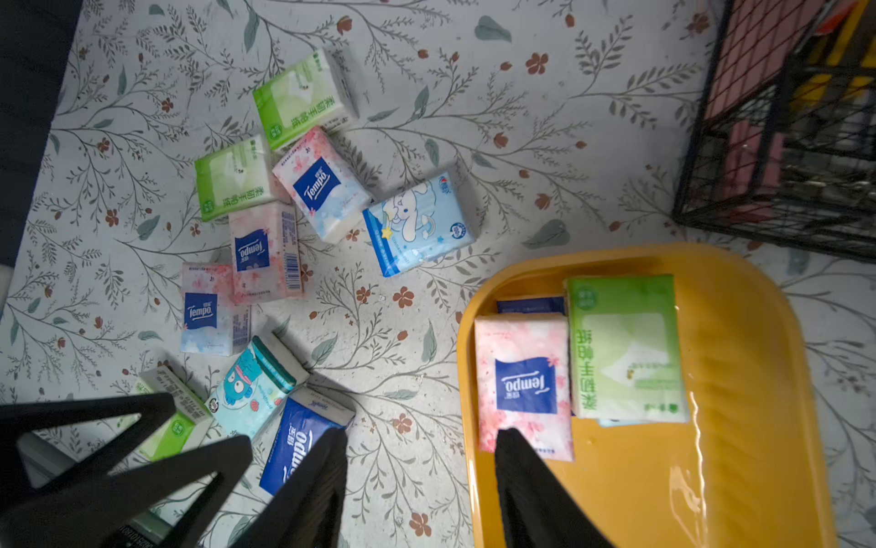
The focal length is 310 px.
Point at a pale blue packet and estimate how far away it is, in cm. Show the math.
Pixel: (418, 227)
Opposite edges: (372, 244), (460, 207)
Size in pixels = sqrt((460 - 372)**2 + (244 - 207)**2) = 95 px
Physical size ~ 7.3 cm
Distance = focal length * physical size / size in pixels = 310 * 7.3 / 95 = 23.8 cm
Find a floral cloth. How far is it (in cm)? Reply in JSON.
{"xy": [558, 145], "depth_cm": 24.1}
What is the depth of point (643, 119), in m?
0.229
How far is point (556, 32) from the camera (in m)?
0.245
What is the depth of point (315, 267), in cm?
28.3
